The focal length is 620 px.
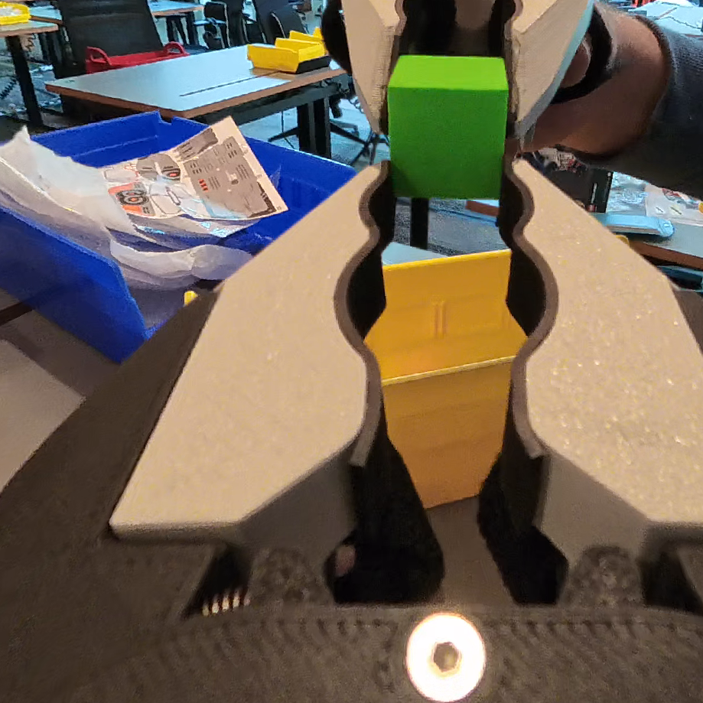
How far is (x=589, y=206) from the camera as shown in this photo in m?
1.573

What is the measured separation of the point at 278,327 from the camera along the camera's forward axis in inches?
3.58

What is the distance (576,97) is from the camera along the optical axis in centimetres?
23.8

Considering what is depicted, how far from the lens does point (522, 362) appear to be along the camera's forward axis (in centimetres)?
8.0

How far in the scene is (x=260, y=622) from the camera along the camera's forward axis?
2.32 inches

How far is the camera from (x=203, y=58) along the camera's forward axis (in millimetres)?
2804

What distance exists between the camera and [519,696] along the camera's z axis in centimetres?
5.2

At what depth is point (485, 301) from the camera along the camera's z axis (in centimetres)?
38.4

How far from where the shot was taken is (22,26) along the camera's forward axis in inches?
147.81
